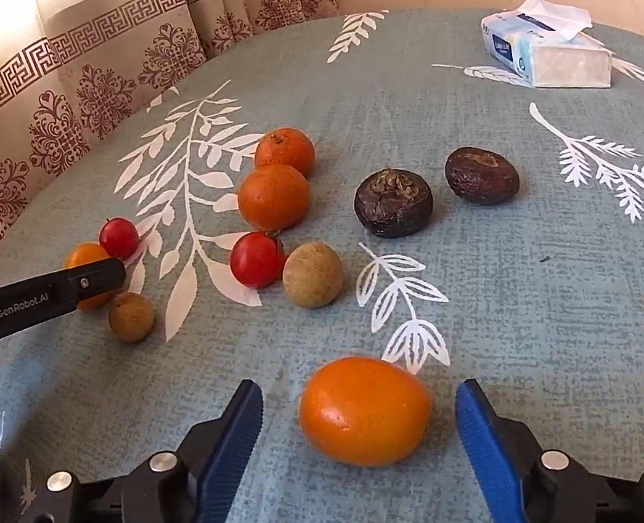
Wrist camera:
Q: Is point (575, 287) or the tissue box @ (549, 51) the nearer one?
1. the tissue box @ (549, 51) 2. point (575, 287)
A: 2. point (575, 287)
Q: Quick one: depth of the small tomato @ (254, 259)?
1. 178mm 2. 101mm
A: 1. 178mm
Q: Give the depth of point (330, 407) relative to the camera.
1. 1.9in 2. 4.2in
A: 2. 4.2in
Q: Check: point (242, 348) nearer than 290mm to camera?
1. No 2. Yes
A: 2. Yes
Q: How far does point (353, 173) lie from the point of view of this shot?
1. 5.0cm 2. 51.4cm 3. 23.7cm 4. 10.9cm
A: 3. 23.7cm
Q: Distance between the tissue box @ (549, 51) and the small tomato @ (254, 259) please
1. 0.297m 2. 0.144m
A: 1. 0.297m
